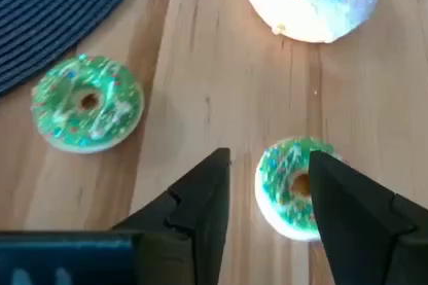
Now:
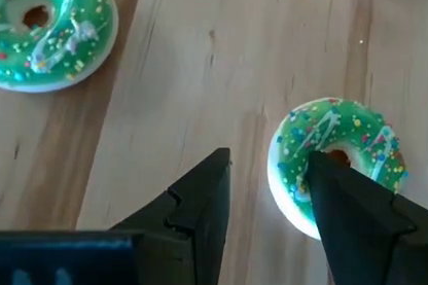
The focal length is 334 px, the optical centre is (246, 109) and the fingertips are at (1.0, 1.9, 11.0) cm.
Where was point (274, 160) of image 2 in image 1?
[259, 183]
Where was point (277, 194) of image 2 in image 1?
[262, 212]
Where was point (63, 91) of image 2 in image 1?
[110, 150]
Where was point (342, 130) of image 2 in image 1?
[303, 158]
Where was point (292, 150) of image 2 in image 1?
[270, 176]
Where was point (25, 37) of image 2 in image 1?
[86, 116]
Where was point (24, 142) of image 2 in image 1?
[84, 188]
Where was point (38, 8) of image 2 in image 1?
[89, 96]
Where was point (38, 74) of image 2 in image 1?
[95, 140]
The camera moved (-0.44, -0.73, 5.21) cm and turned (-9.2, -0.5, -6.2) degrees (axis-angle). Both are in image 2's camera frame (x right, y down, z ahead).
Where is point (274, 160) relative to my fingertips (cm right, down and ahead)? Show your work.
Match in image 1: (259, 183)
Lens distortion: small
Without the rotation = (259, 183) rotated by (9.2, 0.5, 6.2) degrees = (257, 129)
Shift in y = 129 - 160 = -31 px
Pixels from centre = 129 - 109 = 20 px
Depth = (focal length * move down - pixels from centre * move ahead) / shift = (334 * (-0.73) - 20 * 5.21) / (-31) = (-243.82 - 104.2) / (-31) = -348.02 / (-31) = 11.2 cm
Right of the camera = (x - centre x) * depth / focal length = (274 - 246) * 11.2 / 334 = 0.9 cm
Down from the camera = (y - centre y) * depth / focal length = (160 - 109) * 11.2 / 334 = 1.7 cm
From the fingertips = (right, down, depth) - fingertips = (0.9, 1.7, 11.2) - (1.0, 1.9, 11.0) = (-0.1, -0.2, 0.2) cm
Is that point where the fingertips would close? yes
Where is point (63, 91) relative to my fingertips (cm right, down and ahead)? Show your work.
Match in image 1: (110, 150)
Lens distortion: small
Without the rotation = (110, 150) rotated by (9.2, 0.5, 6.2) degrees = (113, 82)
Shift in x = 113 - 63 = 50 px
Pixels from centre = 113 - 246 = -133 px
Depth = (focal length * move right - pixels from centre * move ahead) / shift = (334 * (-0.44) - (-133) * 5.21) / 50 = (-146.96 - (-692.93)) / 50 = 545.97 / 50 = 10.9 cm
Right of the camera = (x - centre x) * depth / focal length = (63 - 246) * 10.9 / 334 = -6.0 cm
Down from the camera = (y - centre y) * depth / focal length = (91 - 109) * 10.9 / 334 = -0.6 cm
From the fingertips = (right, down, depth) - fingertips = (-6.0, -0.6, 10.9) - (1.0, 1.9, 11.0) = (-7.0, -2.5, -0.1) cm
Is that point where the fingertips would close? no
